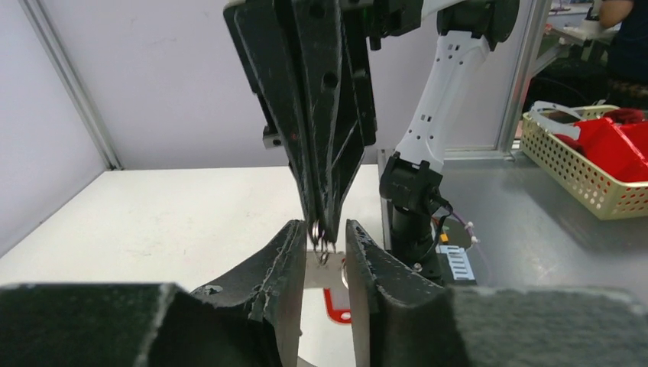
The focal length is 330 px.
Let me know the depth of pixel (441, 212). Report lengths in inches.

24.2 inches

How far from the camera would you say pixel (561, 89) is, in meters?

2.072 meters

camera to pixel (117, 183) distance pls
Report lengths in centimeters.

78.1 centimeters

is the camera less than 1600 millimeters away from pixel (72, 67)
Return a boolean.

true

